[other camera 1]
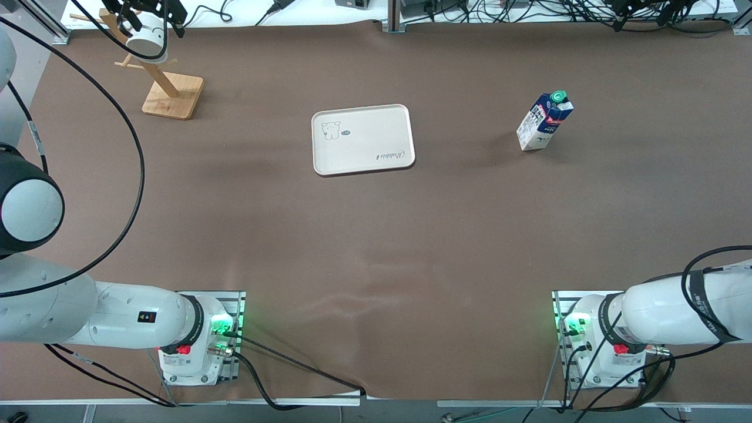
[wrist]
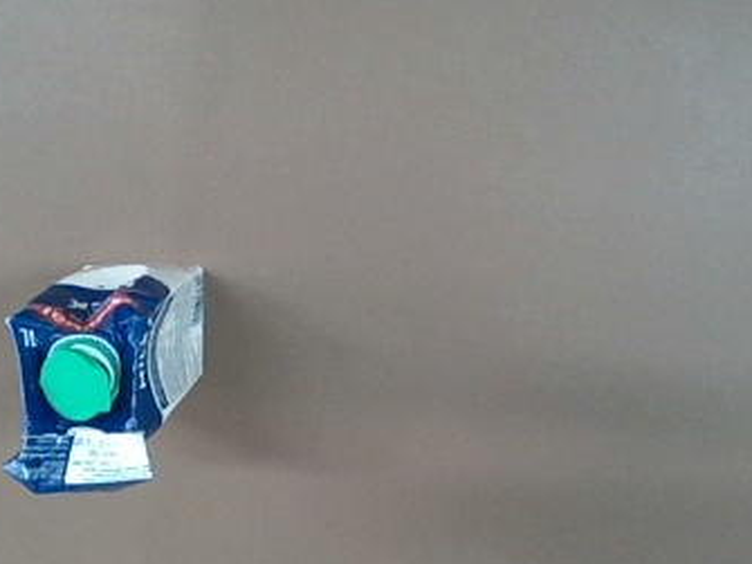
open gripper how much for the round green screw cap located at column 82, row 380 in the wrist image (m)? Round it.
0.03
